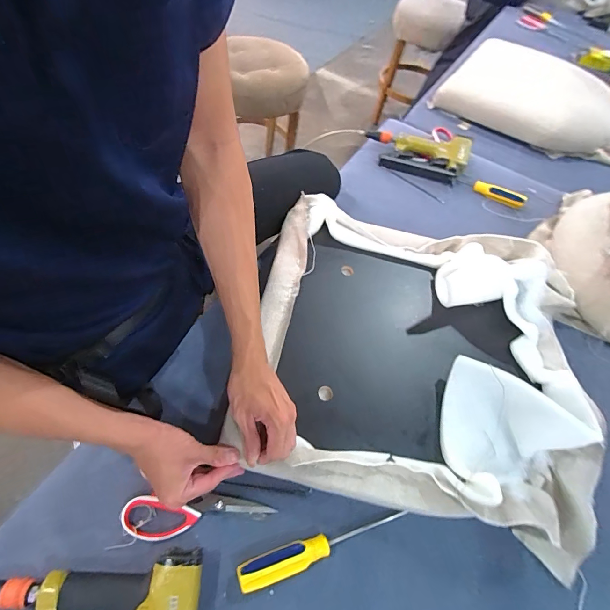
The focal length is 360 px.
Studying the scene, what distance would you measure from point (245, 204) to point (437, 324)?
0.375m

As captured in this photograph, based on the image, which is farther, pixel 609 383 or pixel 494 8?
pixel 494 8

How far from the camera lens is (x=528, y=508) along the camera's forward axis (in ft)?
1.432

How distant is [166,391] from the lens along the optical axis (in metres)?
0.521

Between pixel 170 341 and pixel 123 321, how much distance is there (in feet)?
0.368

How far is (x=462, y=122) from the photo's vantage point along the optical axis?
1077 millimetres

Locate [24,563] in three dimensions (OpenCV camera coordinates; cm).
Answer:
(-32.9, 30.2, 37.8)

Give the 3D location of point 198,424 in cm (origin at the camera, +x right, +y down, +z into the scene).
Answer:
(-15.8, 17.5, 50.3)

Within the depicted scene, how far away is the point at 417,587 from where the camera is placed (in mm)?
451

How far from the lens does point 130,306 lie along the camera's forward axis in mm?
364

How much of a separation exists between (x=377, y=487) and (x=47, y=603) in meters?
0.389

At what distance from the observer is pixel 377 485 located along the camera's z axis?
17.42 inches

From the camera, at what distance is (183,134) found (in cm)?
31.0

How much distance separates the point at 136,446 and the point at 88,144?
30.7 centimetres

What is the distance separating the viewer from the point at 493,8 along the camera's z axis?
1679 mm

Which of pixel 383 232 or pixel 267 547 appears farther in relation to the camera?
pixel 383 232

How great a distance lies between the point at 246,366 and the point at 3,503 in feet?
3.682

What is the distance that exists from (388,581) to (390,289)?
0.413 meters

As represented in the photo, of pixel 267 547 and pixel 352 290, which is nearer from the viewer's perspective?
pixel 267 547

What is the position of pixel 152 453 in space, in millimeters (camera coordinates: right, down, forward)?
(-172, 165, 378)

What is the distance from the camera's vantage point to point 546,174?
984 mm

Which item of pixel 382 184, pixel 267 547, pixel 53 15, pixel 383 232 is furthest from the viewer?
pixel 382 184

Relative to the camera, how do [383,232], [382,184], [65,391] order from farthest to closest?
1. [382,184]
2. [383,232]
3. [65,391]
